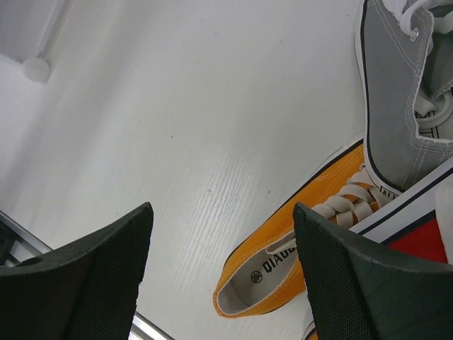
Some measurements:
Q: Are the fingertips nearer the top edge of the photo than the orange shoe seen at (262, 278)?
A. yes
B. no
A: A
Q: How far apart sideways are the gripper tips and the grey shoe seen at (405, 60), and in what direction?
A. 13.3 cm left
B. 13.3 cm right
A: B
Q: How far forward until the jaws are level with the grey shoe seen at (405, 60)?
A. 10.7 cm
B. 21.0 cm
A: A
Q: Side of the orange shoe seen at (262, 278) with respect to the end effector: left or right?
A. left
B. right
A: B
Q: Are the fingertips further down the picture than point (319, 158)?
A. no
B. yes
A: B
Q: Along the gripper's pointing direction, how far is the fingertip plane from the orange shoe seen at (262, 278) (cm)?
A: 1.2 cm.
